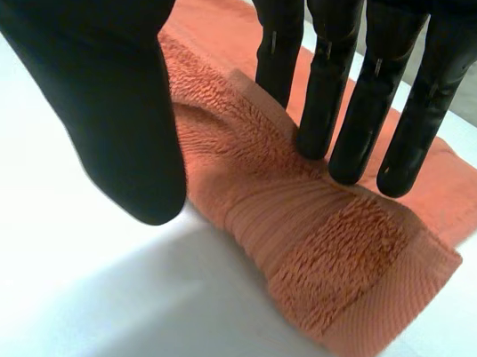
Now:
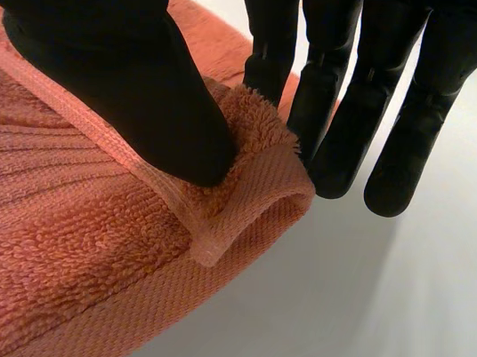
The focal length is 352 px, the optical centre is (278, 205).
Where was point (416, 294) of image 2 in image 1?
out of view
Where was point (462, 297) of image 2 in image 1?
out of view
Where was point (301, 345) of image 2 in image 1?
out of view
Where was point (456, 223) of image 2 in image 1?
out of view
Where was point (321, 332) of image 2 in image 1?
out of view
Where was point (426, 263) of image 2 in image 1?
out of view
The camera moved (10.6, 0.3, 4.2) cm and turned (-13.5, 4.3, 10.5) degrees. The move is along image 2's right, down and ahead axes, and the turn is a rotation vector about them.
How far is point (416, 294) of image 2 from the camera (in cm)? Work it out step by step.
Same point in image 1: out of view, so can't triangulate
Depth ≈ 15.5 cm
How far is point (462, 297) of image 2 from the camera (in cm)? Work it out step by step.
Same point in image 1: out of view, so can't triangulate
Depth ≈ 16.3 cm
